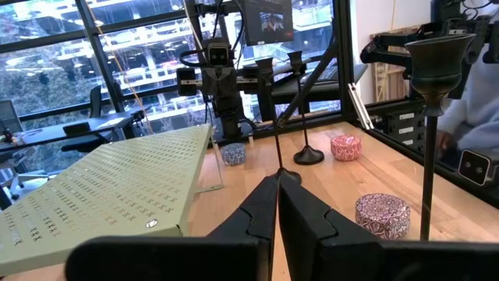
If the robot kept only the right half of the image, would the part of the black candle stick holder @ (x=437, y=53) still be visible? yes
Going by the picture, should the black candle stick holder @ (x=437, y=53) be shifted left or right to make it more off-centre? right
